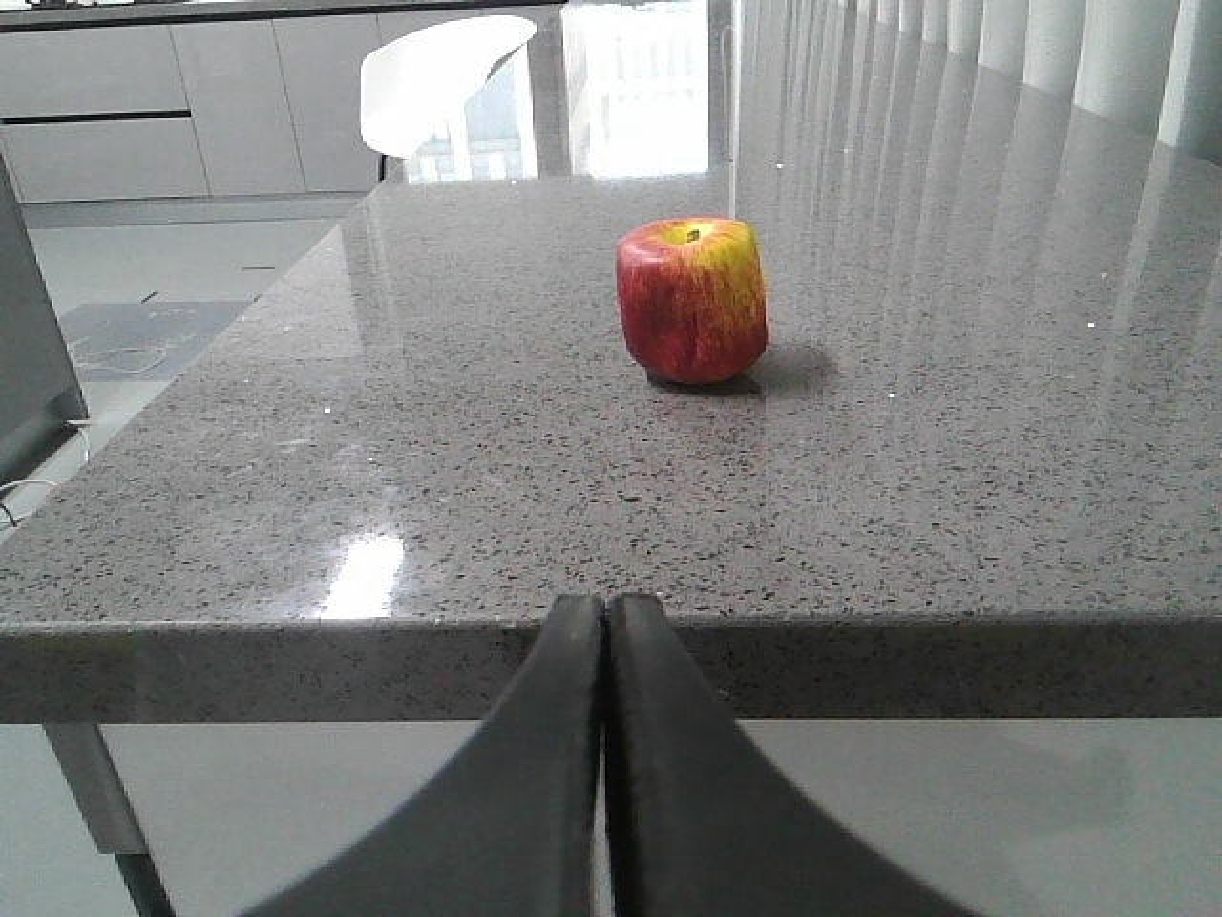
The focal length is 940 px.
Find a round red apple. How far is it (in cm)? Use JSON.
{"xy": [690, 302], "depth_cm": 38.6}
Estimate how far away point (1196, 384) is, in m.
0.393
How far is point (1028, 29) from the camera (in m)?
1.083
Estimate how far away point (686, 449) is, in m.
0.364
